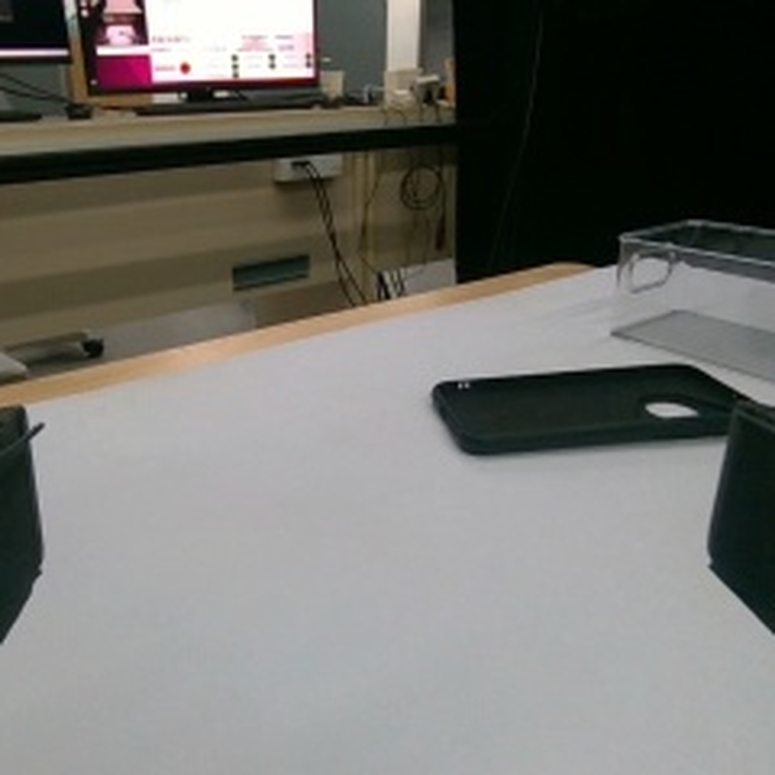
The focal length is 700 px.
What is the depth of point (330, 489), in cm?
33.4
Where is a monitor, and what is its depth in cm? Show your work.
Location: (166, 46)
Edge pixels: (82, 50), (314, 50)
Size in the image = 314 - 82 = 232 px
True size ≈ 59.7 cm
Distance = focal length × true size / size in the image = 700 × 59.7 / 232 = 180.1 cm
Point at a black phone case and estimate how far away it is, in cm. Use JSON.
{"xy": [560, 411], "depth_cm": 40.0}
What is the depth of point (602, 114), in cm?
133.8
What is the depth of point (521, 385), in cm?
42.8
